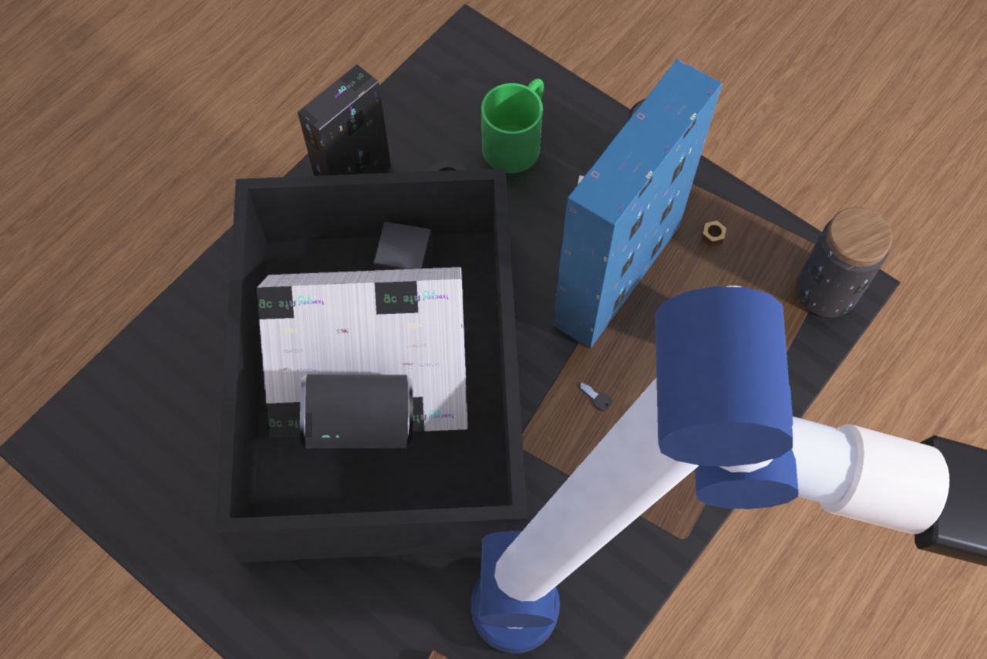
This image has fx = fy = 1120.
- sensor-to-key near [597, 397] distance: 4.1 ft.
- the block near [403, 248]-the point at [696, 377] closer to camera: The point at [696, 377].
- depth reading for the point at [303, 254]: 4.4 ft.
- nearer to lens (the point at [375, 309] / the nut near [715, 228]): The point at [375, 309].
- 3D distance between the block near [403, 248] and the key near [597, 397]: 0.9 ft.
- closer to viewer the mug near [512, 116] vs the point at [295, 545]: The point at [295, 545].
